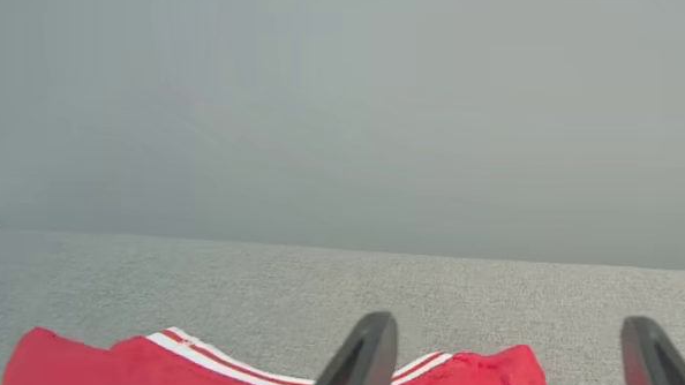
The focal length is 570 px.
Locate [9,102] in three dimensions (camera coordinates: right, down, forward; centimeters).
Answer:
(-37.3, -9.8, 77.6)

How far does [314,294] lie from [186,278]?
9.2cm

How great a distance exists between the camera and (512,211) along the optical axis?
568 mm

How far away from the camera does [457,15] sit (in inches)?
19.83

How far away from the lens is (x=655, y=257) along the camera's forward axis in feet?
1.710

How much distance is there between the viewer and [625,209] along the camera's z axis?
0.514m

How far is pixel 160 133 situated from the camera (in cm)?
70.5

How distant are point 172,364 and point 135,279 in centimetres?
14.2

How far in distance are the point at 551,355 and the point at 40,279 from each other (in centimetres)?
34.6

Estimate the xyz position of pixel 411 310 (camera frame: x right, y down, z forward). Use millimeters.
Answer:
(41, 73, 347)

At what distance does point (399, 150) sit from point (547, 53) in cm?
17.6

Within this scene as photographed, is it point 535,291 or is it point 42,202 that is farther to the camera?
point 42,202

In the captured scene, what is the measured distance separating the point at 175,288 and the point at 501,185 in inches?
12.45

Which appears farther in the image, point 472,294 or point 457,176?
point 457,176

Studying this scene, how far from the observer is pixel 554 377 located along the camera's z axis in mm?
275

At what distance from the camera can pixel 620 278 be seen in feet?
1.171

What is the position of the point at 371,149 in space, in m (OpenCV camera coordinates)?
(0.032, -0.043, 0.602)

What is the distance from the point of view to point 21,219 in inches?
34.76

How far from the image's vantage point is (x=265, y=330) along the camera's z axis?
13.61 inches

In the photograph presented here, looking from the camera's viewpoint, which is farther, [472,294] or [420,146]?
[420,146]

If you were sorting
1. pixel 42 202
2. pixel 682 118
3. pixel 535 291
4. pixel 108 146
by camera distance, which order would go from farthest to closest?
pixel 42 202
pixel 108 146
pixel 682 118
pixel 535 291

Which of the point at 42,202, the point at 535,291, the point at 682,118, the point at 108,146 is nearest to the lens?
the point at 535,291

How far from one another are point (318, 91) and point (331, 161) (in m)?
0.075
